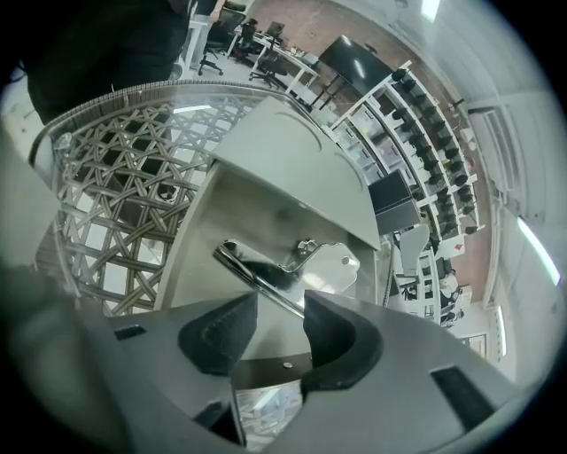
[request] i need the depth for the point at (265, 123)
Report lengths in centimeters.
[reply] Roughly 13.4 cm.
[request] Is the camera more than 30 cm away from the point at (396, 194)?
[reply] nope
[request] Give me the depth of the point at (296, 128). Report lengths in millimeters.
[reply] Looks like 168 mm.
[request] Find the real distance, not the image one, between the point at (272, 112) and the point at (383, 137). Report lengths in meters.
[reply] About 2.587 m apart.
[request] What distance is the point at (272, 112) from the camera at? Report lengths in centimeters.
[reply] The camera is 15.2 cm from the point at (272, 112).
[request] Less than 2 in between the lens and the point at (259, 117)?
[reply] nope
